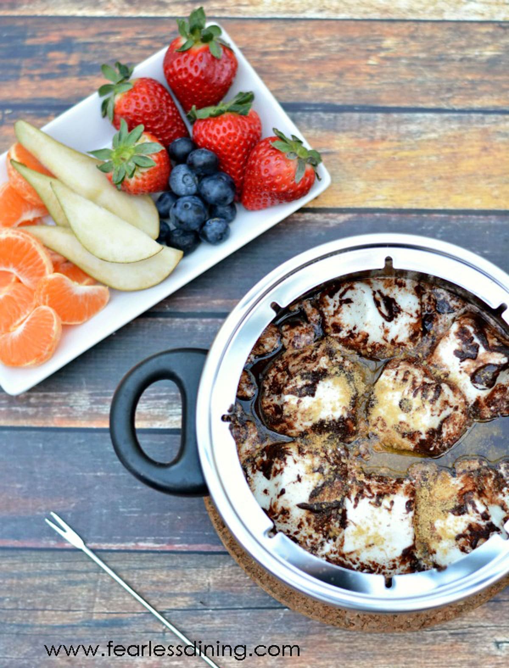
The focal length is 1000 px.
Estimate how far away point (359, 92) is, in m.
0.568
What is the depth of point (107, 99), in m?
0.539
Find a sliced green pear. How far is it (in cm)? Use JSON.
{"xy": [104, 268], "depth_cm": 53.7}
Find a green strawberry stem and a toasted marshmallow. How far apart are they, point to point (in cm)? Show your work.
Green strawberry stem: at (126, 154), depth ≈ 52.2 cm
Toasted marshmallow: at (300, 490), depth ≈ 46.0 cm
Difference across the image ≈ 18.8 cm
Depth difference = 52.2 - 46.0 = 6.2 cm
Total distance = √(difference across the image² + depth difference²) = √(18.8² + 6.2²) = 19.8 cm
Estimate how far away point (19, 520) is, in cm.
54.9
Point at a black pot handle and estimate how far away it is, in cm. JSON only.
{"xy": [126, 431], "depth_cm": 44.3}
